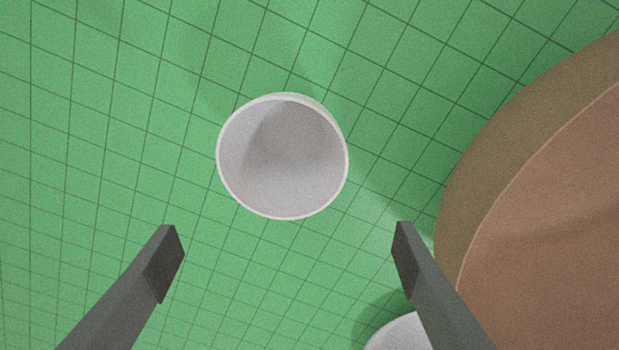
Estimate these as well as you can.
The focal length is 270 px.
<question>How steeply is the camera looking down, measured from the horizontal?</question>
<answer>roughly 66 deg</answer>
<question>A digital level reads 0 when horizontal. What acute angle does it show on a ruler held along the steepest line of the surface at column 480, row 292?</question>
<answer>roughly 52 deg</answer>
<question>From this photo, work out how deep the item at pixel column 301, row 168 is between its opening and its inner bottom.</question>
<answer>roughly 0.061 m</answer>
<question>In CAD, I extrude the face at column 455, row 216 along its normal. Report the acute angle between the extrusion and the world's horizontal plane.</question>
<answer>roughly 6 deg</answer>
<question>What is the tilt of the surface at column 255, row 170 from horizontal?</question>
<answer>roughly 78 deg</answer>
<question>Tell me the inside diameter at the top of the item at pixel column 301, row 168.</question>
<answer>roughly 0.070 m</answer>
